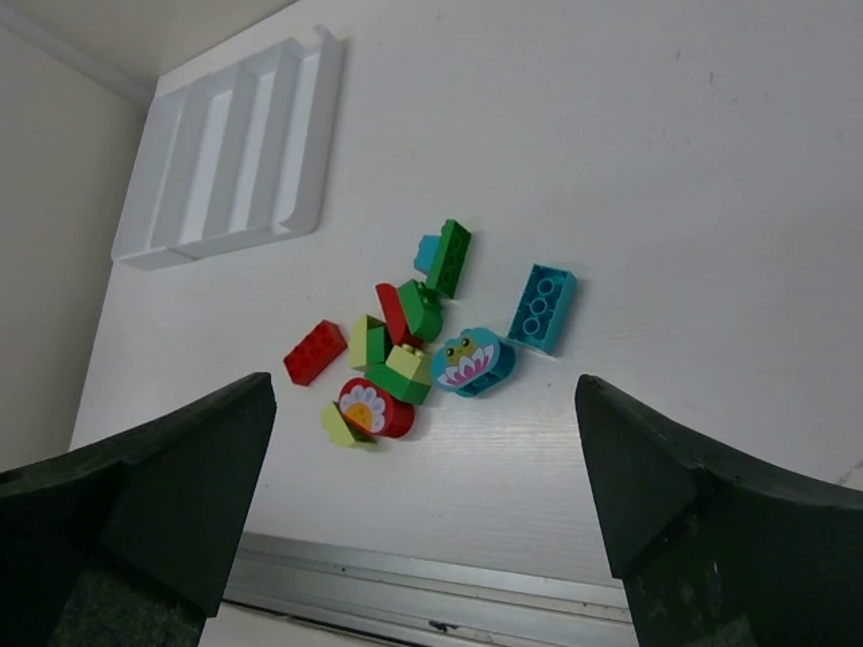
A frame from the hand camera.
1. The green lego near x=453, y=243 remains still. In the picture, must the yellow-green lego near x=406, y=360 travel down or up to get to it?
up
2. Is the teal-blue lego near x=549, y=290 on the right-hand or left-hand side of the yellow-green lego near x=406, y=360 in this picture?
right
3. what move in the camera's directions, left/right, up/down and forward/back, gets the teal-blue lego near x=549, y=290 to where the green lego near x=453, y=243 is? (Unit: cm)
left: 7.4 cm, up: 4.3 cm, forward: 4.5 cm
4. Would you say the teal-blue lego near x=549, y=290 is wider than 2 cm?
yes
